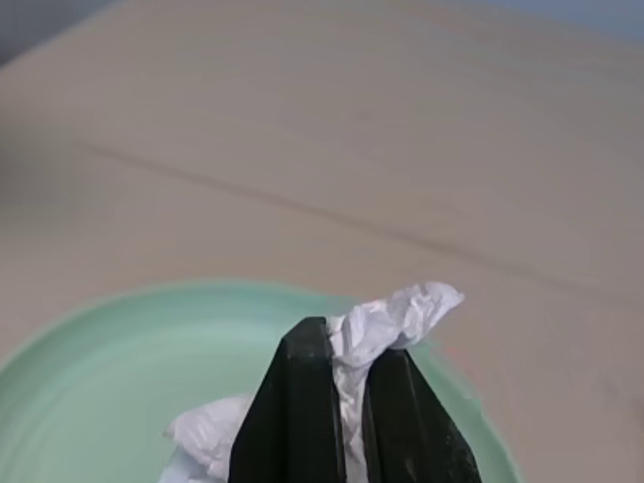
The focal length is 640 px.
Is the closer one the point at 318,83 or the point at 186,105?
the point at 186,105

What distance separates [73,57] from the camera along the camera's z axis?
20.48 inches

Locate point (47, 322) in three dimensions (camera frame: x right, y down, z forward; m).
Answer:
(-0.125, 0.037, 0.279)

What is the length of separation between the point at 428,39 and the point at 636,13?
2.012 feet

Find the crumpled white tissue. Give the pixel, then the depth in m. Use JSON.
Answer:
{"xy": [396, 320], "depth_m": 0.117}

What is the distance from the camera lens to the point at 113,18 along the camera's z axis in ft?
1.998

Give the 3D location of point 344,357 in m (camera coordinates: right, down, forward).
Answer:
(0.004, 0.020, 0.107)

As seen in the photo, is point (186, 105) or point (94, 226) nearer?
point (94, 226)

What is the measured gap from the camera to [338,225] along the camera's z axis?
0.388m

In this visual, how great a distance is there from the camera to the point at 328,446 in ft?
0.276

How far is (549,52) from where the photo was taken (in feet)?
2.470

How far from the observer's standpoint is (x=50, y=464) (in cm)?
20.9

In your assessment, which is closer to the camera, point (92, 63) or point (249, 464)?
point (249, 464)

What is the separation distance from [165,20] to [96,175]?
0.302m

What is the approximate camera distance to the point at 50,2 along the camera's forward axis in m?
1.452

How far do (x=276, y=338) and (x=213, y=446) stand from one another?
0.157 meters

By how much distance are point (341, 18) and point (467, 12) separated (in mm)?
203

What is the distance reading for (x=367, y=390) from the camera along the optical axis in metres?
0.098
